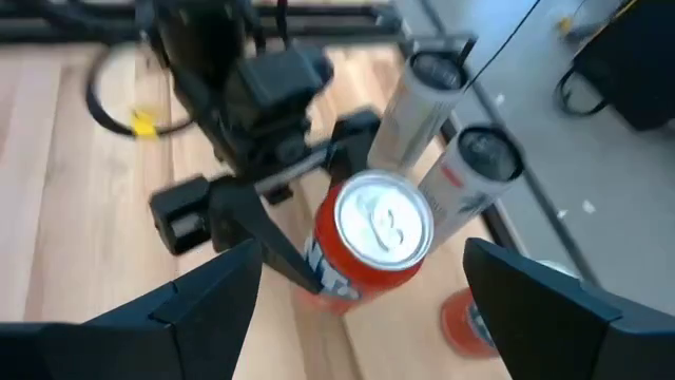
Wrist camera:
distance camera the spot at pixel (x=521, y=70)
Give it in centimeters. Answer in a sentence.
I'd estimate 210.8 cm.
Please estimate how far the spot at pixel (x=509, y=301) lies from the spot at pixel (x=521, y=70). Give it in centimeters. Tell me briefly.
~243.8 cm
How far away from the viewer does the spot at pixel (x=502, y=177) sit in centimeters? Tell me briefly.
Close to 25.4 cm.
